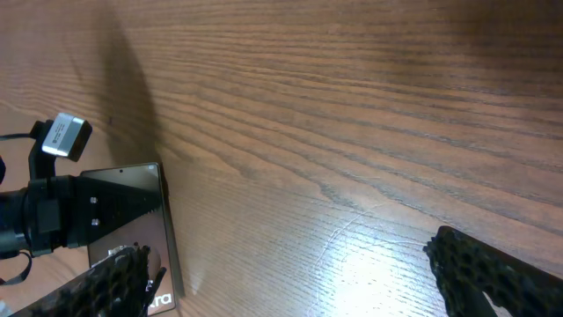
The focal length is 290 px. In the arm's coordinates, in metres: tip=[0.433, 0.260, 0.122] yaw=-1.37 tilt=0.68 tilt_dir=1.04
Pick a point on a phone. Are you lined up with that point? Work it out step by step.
Phone: at (147, 230)
Spot straight below the gripper: (372, 207)
Gap right in the picture ≈ -0.238 m
Gap up in the picture ≈ -0.044 m
Picture right, in the arm's axes = (cos(yaw), sin(yaw)) = (cos(-1.37), sin(-1.37)) = (0.199, -0.980)
Picture up, in the arm's axes = (-sin(yaw), cos(yaw)) = (0.980, 0.199)
Move = gap right * picture right + gap up * picture up = -0.238 * (0.199, -0.980) + (-0.044) * (0.980, 0.199) = (-0.090, 0.224) m
Goal = tip + move = (0.433, 0.260) + (-0.090, 0.224) = (0.343, 0.484) m
Distance to move = sqrt((-0.090)^2 + 0.224^2) = 0.241 m
Lined up (within 0.02 m)? 0.241 >= 0.02, so no
